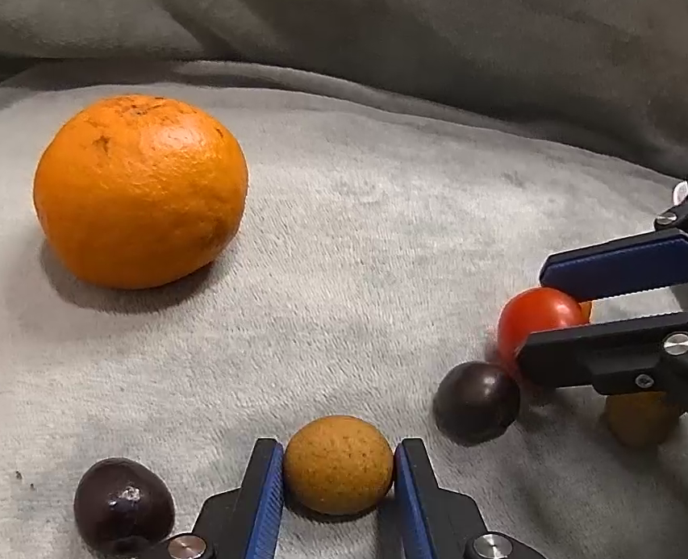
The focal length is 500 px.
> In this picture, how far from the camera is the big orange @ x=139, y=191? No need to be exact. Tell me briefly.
125 mm, roughly.
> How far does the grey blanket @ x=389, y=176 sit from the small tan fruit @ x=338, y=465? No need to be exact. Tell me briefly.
Estimated: 155 mm.
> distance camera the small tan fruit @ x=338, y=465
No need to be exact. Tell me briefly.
About 107 mm.
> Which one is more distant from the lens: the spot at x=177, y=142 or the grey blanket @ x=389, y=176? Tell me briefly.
Looks like the grey blanket @ x=389, y=176.
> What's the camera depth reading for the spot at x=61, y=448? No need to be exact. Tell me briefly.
The camera is 109 mm from the spot at x=61, y=448.
